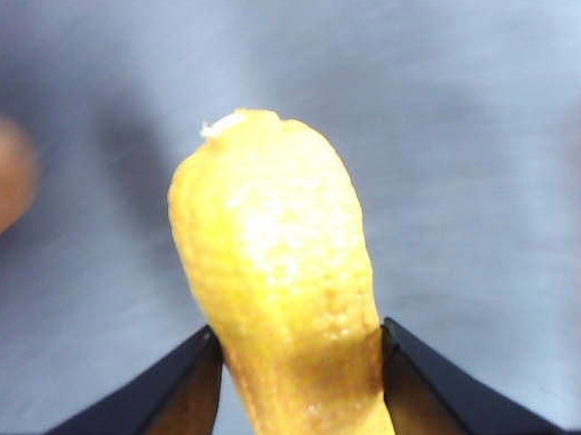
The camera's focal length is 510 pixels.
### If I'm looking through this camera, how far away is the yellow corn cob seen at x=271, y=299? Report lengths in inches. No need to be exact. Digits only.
6

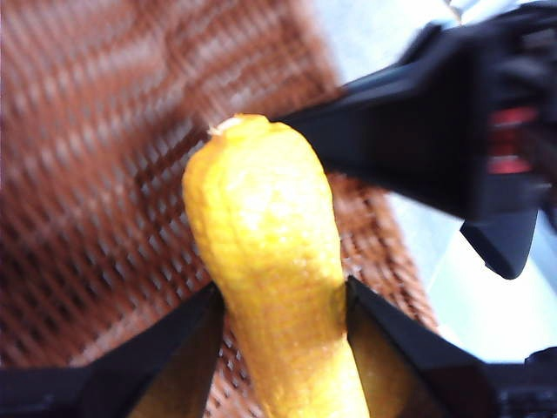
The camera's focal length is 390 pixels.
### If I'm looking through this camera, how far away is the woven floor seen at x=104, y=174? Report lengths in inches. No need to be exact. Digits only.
9

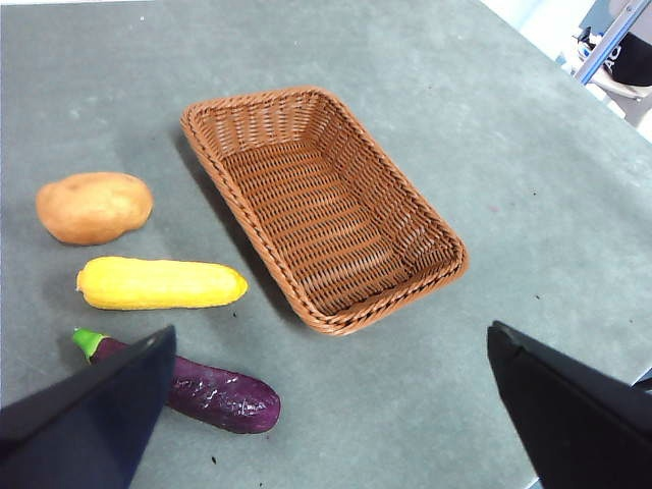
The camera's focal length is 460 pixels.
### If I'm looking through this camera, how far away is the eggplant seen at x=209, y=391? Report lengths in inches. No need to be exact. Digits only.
13

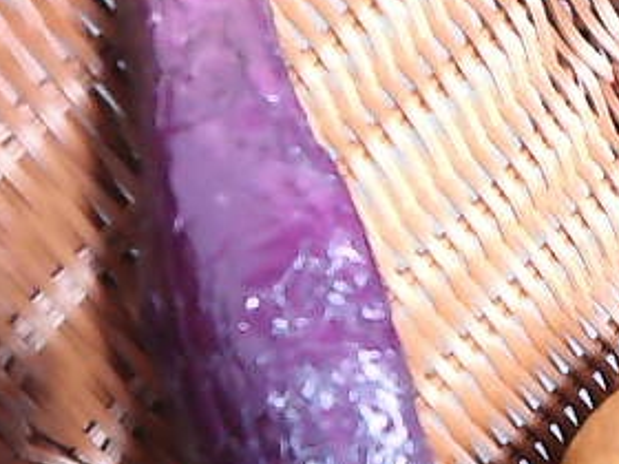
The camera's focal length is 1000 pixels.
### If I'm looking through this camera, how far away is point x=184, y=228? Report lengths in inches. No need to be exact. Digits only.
5

